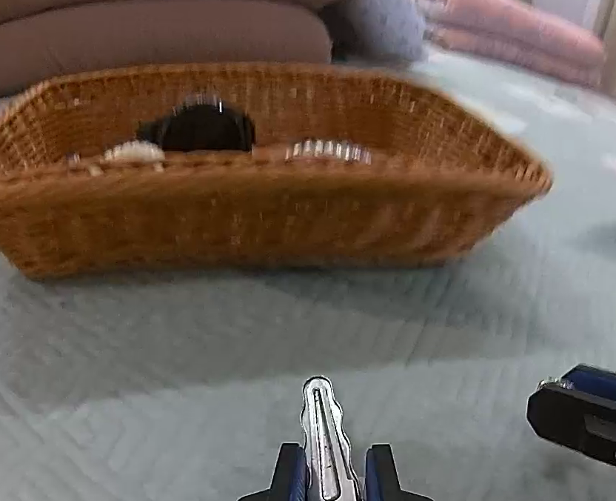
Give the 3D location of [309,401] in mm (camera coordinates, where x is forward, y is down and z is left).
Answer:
(136, 47, 0)

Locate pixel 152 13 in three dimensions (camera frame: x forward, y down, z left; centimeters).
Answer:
(50.3, -30.7, 19.6)

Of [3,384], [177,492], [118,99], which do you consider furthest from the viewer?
[118,99]

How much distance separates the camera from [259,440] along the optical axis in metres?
0.138

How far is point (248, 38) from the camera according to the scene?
21.64 inches

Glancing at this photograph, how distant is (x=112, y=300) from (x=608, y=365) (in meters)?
0.234

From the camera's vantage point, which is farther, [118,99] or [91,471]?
[118,99]

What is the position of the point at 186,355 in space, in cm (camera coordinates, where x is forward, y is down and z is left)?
(16.5, 3.8, 4.6)

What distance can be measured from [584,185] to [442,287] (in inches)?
11.09

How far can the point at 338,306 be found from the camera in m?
0.196

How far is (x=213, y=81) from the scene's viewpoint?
30.1 cm

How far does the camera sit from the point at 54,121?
267 mm

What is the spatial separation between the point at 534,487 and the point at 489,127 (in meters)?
0.197

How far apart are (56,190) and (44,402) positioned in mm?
75

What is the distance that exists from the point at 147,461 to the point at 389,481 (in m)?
0.080

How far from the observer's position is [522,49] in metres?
1.161

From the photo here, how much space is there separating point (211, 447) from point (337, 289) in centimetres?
9.6

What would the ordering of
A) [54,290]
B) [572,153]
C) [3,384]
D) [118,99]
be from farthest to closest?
[572,153] > [118,99] > [54,290] > [3,384]

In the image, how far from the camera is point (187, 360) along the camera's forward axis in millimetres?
163

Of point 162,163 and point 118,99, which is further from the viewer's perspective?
point 118,99

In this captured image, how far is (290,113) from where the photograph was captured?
31.8 centimetres

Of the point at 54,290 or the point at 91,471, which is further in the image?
the point at 54,290

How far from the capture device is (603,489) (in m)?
0.127
